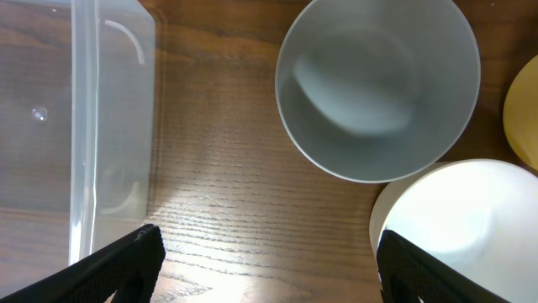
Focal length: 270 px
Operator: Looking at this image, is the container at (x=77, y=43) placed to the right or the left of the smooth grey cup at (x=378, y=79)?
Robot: Left
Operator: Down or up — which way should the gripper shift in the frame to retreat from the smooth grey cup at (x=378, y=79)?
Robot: Down
